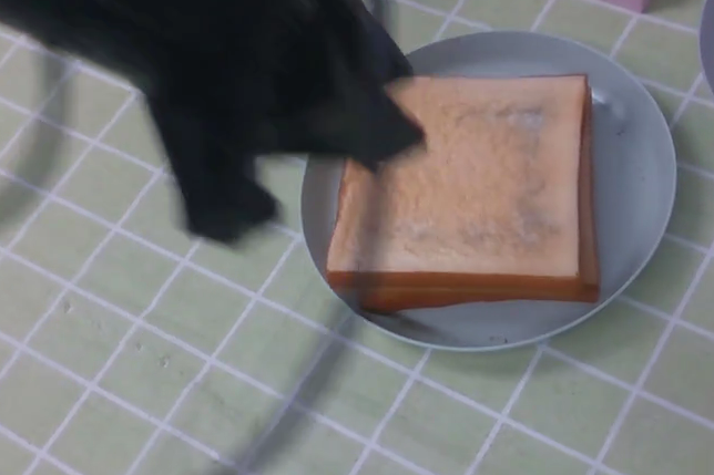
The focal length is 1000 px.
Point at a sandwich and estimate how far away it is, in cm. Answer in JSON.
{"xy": [483, 234], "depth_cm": 45.9}
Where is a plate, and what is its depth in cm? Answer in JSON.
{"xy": [498, 54], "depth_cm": 54.2}
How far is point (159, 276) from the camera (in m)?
0.53
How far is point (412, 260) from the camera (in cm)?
45.8
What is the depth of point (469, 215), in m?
0.46
